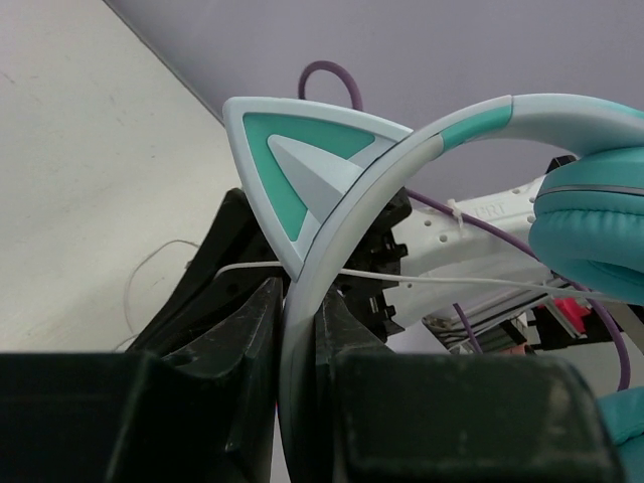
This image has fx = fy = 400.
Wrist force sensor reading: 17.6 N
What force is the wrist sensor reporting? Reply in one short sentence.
The wrist sensor is reporting 17.6 N.
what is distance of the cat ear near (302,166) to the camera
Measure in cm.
10.9 centimeters
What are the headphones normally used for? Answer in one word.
Listening
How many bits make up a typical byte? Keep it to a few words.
Eight bits.
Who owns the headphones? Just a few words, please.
Can't tell from the photo.
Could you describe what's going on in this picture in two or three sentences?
A pair of white and teal headphones with a pointed cat ear on the band is right in front of the camera, by the dark fingers of a gripper. Behind it are a pale surface, black and white robot arm parts and a purple cable. Some blurry clutter can be seen in the background on the right.
